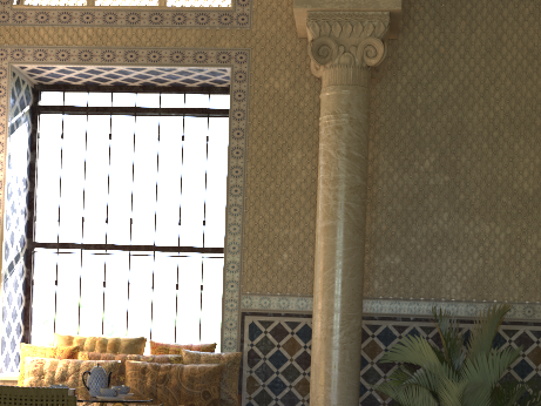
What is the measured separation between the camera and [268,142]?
13.1m

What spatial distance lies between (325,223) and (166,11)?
140 inches

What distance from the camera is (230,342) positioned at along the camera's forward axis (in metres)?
12.7

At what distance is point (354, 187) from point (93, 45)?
3.92m

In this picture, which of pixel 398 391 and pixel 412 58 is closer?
pixel 398 391

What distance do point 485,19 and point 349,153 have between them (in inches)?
102

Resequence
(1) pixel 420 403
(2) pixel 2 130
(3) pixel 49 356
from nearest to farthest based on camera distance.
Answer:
(1) pixel 420 403, (3) pixel 49 356, (2) pixel 2 130

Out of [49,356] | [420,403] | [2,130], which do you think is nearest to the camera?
[420,403]

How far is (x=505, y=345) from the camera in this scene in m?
12.5

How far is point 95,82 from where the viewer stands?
560 inches

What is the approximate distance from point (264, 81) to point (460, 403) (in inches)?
186

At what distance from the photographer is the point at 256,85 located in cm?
1317

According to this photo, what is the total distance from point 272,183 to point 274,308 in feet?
5.05

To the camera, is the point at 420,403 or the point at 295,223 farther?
the point at 295,223

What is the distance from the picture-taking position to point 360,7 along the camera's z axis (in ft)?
39.5

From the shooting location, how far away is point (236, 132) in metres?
13.1

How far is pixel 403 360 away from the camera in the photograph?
1157cm

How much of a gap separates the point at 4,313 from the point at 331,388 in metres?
4.41

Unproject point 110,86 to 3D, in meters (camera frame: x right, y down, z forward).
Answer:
(-2.15, -1.55, 14.31)

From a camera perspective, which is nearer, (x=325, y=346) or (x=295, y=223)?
(x=325, y=346)

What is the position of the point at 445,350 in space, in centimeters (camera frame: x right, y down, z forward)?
(193, 162, 1137)

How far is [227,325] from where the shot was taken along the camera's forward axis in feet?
41.9

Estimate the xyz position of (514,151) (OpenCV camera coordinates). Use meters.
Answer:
(2.95, -0.60, 12.79)
